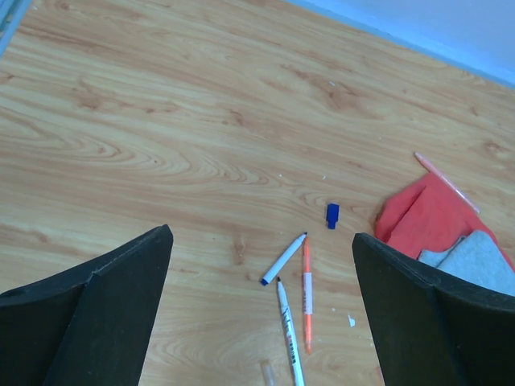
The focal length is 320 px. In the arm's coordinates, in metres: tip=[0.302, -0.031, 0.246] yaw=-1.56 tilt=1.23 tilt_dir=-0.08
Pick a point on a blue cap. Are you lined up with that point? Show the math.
Blue cap: at (333, 208)
Going straight down, the gripper lands at: (208, 277)
Error right in the image ≈ 0.156 m
Error up in the image ≈ 0.096 m
Image right, in the arm's axes = (cos(yaw), sin(yaw)) = (cos(-1.56), sin(-1.56)) = (0.011, -1.000)
Image up, in the arm's axes = (-sin(yaw), cos(yaw)) = (1.000, 0.011)
Move = error right * image right + error up * image up = 0.156 * (0.011, -1.000) + 0.096 * (1.000, 0.011) = (0.098, -0.155) m
Target = tip + move = (0.302, -0.031) + (0.098, -0.155) = (0.400, -0.186) m
Length of the move = sqrt(0.098^2 + (-0.155)^2) = 0.183 m
Lined up (within 0.02 m)? 0.183 >= 0.02, so no
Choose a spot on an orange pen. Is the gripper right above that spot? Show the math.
Orange pen: at (308, 283)
Going straight down, the gripper lands at: (208, 277)
Error right in the image ≈ 0.121 m
Error up in the image ≈ -0.001 m
Image right, in the arm's axes = (cos(yaw), sin(yaw)) = (cos(-1.56), sin(-1.56)) = (0.011, -1.000)
Image up, in the arm's axes = (-sin(yaw), cos(yaw)) = (1.000, 0.011)
Move = error right * image right + error up * image up = 0.121 * (0.011, -1.000) + (-0.001) * (1.000, 0.011) = (0.000, -0.121) m
Target = tip + move = (0.302, -0.031) + (0.000, -0.121) = (0.302, -0.152) m
Length of the move = sqrt(0.000^2 + (-0.121)^2) = 0.121 m
Lined up (within 0.02 m)? 0.121 >= 0.02, so no
